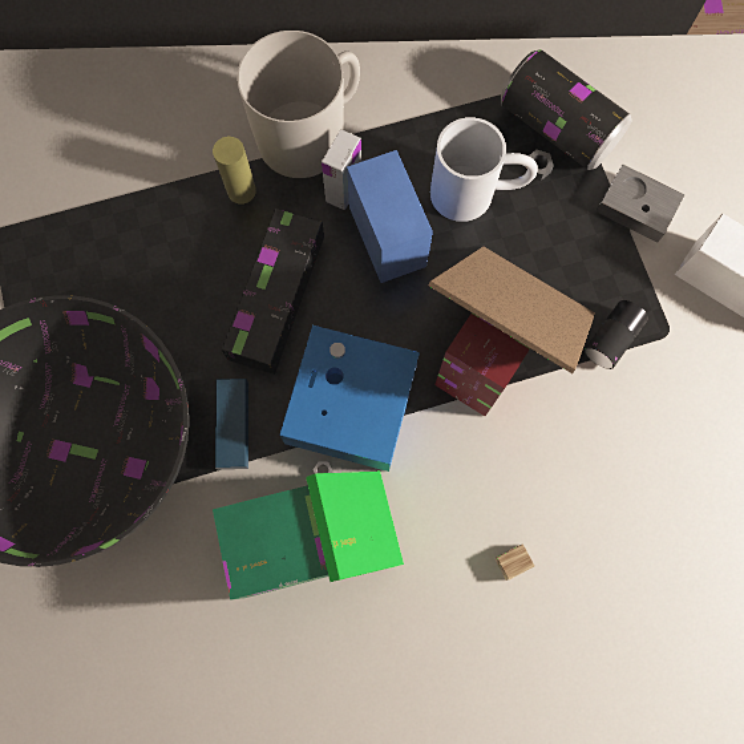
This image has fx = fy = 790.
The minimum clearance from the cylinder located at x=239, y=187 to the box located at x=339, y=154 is 7 cm.
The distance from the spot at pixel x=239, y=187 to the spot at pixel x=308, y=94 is 14 cm.
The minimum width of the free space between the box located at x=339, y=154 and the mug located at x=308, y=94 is 1 cm.
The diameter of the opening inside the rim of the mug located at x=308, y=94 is 10 cm.
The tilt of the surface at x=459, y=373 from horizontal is 90°.
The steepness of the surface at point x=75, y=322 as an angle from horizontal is 64°.
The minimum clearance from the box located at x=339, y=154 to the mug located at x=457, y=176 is 7 cm.
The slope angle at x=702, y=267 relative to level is 90°.
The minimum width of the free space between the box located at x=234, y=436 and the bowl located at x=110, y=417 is 4 cm.
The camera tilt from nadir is 15°.
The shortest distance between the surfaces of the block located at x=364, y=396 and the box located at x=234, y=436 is 3 cm.
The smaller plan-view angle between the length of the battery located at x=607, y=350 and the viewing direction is 37°.
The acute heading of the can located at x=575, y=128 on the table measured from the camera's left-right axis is 42°.
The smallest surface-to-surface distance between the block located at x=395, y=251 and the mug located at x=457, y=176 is 3 cm.
